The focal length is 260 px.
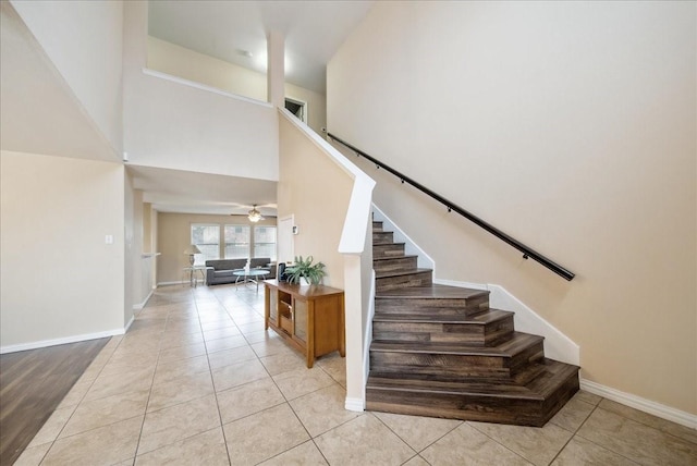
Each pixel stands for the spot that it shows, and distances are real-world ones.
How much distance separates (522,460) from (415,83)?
4.05m

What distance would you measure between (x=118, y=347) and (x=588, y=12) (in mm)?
5889

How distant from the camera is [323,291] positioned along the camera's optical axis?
2.90 metres

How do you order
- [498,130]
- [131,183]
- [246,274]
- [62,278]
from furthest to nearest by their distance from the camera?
[246,274] > [131,183] > [62,278] > [498,130]

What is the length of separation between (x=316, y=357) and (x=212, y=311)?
10.3ft

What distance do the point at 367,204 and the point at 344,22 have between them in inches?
186

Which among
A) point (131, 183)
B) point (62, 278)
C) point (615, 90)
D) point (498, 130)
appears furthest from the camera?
point (131, 183)

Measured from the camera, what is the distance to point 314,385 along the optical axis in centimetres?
229

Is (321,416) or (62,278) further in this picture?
(62,278)

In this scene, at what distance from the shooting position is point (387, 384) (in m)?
1.96

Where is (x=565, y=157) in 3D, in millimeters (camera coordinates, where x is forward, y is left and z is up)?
(2252, -1892, 659)

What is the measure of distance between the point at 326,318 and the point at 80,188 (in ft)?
12.4

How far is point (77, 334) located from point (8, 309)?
2.42 feet

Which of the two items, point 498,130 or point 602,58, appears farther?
point 498,130

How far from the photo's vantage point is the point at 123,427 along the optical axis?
5.88ft

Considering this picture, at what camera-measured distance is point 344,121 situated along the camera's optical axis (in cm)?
529

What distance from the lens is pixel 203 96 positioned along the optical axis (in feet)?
14.0

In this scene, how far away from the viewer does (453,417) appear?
1815 mm

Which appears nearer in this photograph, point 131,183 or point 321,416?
point 321,416

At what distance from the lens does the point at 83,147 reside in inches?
121

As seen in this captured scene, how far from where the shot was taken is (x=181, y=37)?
18.3ft

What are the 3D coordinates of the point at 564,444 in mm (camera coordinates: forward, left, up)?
(1581, -1322, -1295)

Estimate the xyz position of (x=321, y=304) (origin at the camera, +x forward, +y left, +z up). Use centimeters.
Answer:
(272, 28, -75)
